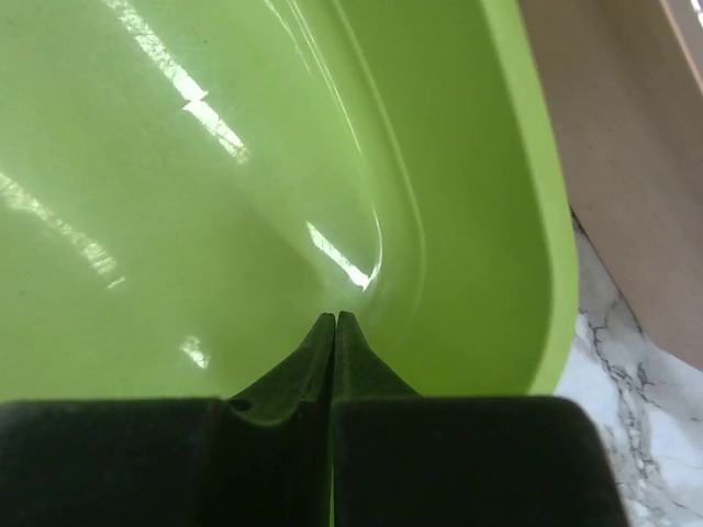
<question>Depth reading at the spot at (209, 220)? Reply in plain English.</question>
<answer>17 centimeters or so.</answer>
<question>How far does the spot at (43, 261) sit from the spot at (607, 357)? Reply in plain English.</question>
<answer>approx 26 centimeters</answer>
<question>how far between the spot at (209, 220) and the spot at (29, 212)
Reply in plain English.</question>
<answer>Just about 6 centimeters.</answer>
